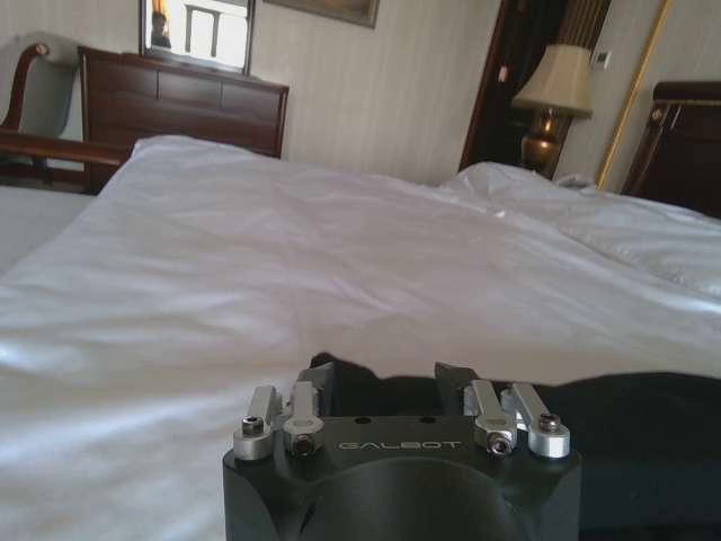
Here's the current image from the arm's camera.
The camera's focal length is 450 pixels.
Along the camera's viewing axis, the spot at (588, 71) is 231 cm out.
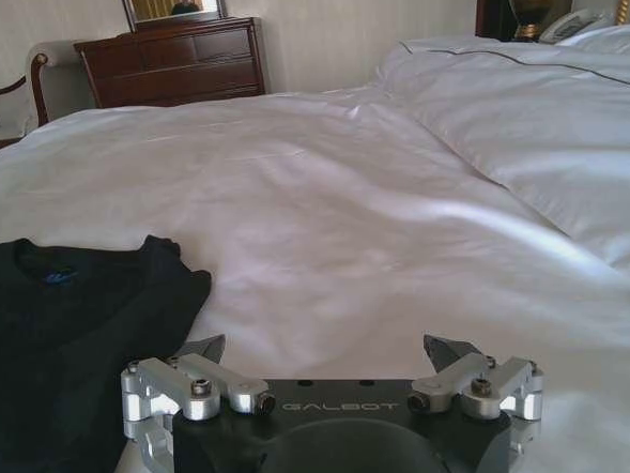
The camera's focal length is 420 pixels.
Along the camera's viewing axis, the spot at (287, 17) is 304 cm out.
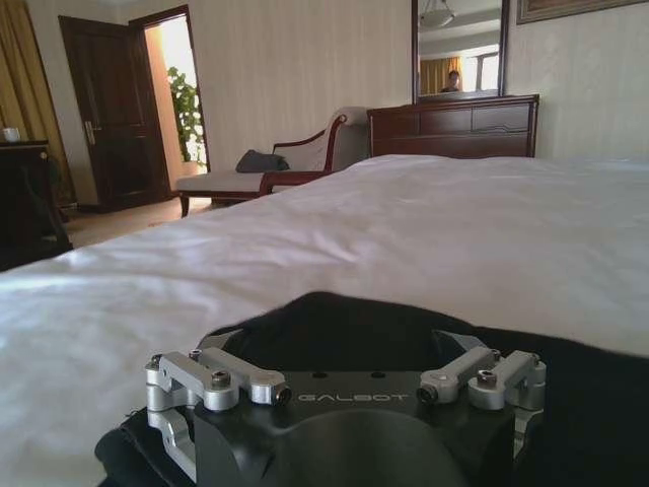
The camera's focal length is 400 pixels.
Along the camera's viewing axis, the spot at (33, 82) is 398 cm out.
